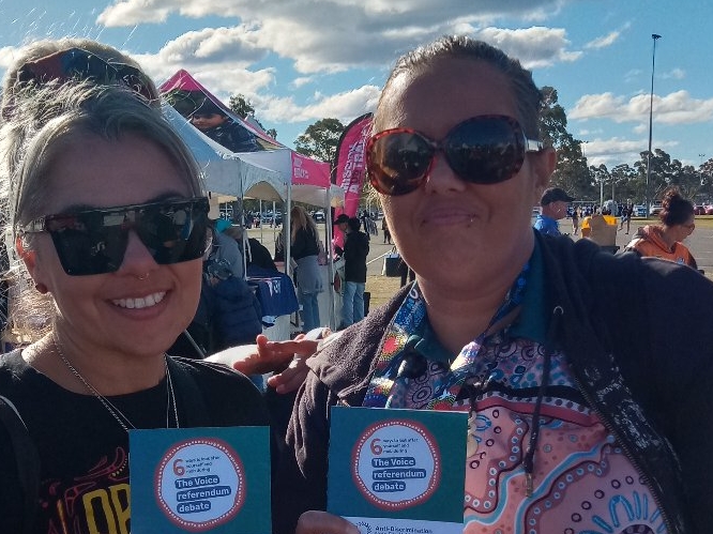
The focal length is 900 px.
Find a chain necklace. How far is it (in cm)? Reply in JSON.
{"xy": [111, 407], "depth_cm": 75.7}
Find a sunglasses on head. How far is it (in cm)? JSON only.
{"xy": [115, 227], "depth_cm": 72.4}
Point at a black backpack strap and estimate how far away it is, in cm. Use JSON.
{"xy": [19, 451], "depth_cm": 67.3}
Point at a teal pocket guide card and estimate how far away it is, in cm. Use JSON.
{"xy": [398, 474], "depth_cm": 67.5}
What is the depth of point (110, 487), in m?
0.723
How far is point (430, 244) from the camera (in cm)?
81.8
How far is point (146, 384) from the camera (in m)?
0.793
